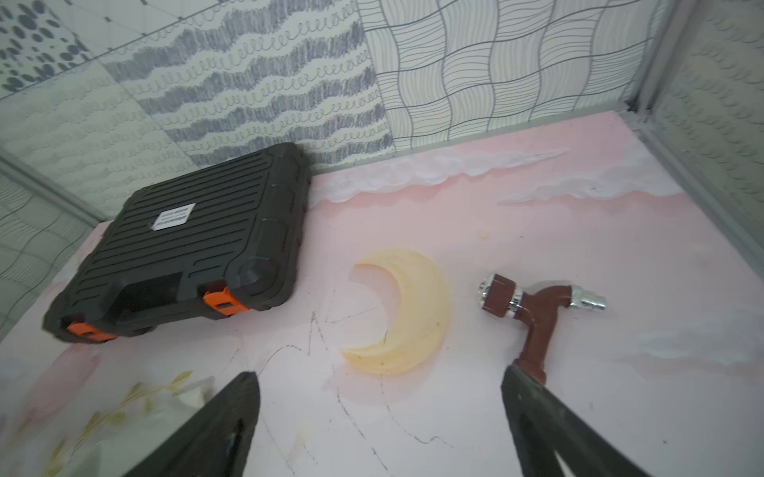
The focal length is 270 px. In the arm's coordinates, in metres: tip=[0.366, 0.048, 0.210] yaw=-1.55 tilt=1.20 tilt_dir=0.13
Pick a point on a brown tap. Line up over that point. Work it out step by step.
Brown tap: at (505, 300)
Spot straight below the gripper: (437, 447)
Gap right in the image ≈ 0.083 m
Gap up in the image ≈ 0.102 m
Image right, in the arm's axes = (cos(yaw), sin(yaw)) = (cos(-1.55), sin(-1.55)) = (0.021, -1.000)
Image up, in the arm's axes = (-sin(yaw), cos(yaw)) = (1.000, 0.021)
Move = gap right · image right + gap up · image up = 0.083 · (0.021, -1.000) + 0.102 · (1.000, 0.021) = (0.104, -0.081) m
Target = tip + move = (0.366, 0.048) + (0.104, -0.081) = (0.470, -0.033) m
Length of the move = √(0.104² + (-0.081)²) = 0.132 m
Lined up before moving (within 0.02 m)? 0.132 ≥ 0.02, so no
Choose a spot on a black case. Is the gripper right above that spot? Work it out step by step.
Black case: at (144, 279)
Spot straight below the gripper: (437, 447)
Gap right in the image ≈ -0.377 m
Gap up in the image ≈ 0.176 m
Image right, in the arm's axes = (cos(yaw), sin(yaw)) = (cos(-1.55), sin(-1.55)) = (0.021, -1.000)
Image up, in the arm's axes = (-sin(yaw), cos(yaw)) = (1.000, 0.021)
Move = gap right · image right + gap up · image up = -0.377 · (0.021, -1.000) + 0.176 · (1.000, 0.021) = (0.168, 0.381) m
Target = tip + move = (0.366, 0.048) + (0.168, 0.381) = (0.534, 0.429) m
Length of the move = √(0.168² + 0.381²) = 0.416 m
Lined up (within 0.02 m)? 0.416 ≥ 0.02, so no
